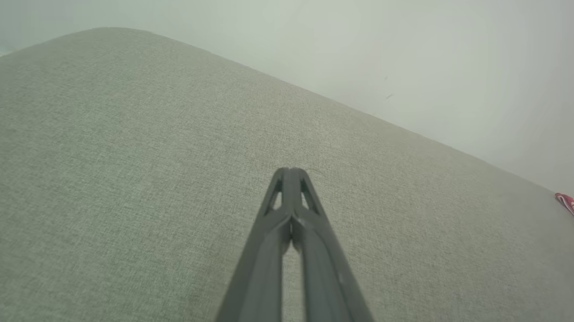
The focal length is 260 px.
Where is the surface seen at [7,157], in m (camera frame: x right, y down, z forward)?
(-0.197, -0.002, 0.170)

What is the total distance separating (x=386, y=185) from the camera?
289 mm

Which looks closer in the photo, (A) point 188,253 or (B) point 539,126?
(A) point 188,253

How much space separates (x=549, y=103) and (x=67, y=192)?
0.930 m

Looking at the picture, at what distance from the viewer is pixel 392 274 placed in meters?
0.208

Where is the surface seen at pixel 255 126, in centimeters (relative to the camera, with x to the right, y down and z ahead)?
(-3.4, -3.9, 28.7)

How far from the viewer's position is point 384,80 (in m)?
0.618

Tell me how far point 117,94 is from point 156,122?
0.061 metres

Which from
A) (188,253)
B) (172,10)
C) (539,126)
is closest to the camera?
(188,253)

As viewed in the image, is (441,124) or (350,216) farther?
(441,124)

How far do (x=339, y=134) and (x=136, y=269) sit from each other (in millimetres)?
262

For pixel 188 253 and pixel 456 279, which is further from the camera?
pixel 456 279

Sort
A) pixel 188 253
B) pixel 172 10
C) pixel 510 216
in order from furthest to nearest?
1. pixel 172 10
2. pixel 510 216
3. pixel 188 253

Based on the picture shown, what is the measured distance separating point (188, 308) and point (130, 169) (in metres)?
0.111

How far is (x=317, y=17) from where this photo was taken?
547 millimetres

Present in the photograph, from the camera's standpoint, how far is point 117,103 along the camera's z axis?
0.245m

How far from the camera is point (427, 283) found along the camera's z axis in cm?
21.3

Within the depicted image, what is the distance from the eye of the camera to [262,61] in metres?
0.608

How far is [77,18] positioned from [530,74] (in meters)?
1.067

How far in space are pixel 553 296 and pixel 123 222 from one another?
1.290 ft

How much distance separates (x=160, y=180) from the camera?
19.8cm

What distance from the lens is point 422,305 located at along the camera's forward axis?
0.198 m

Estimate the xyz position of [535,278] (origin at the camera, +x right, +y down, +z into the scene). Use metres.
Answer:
(0.252, 0.120, 0.264)
